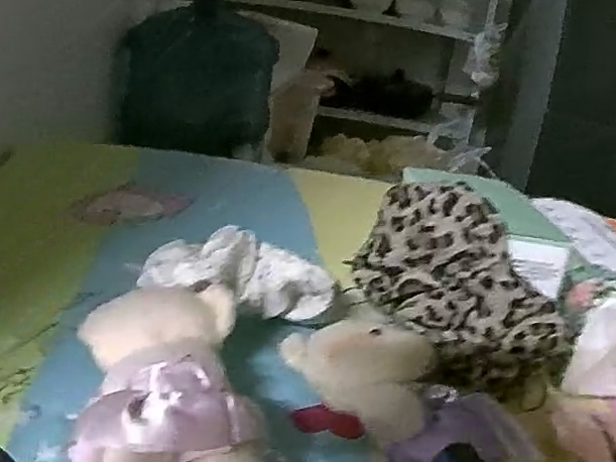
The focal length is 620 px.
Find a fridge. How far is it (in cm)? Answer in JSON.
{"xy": [606, 60], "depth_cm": 167.8}
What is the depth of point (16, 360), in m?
0.243
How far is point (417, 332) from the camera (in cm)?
22.1
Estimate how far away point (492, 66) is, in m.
1.882
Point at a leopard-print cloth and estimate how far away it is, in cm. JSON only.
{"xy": [433, 264], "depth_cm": 23.7}
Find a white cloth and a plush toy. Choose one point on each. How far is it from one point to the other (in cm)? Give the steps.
White cloth: pixel (270, 282), depth: about 25.0 cm
Plush toy: pixel (163, 419), depth: about 17.7 cm
Offset in the image plane: about 5.3 cm
Depth offset = 25.0 - 17.7 = 7.3 cm
Distance = sqrt(offset in the image plane^2 + depth offset^2) = sqrt(5.3^2 + 7.3^2) = 9.0 cm
